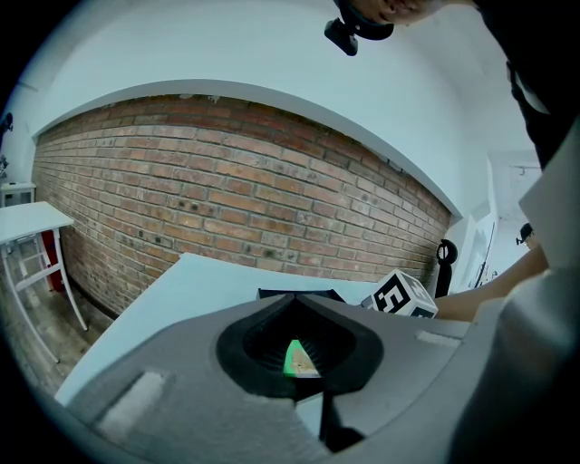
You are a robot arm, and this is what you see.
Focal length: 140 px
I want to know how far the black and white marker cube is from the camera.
Approx. 139mm
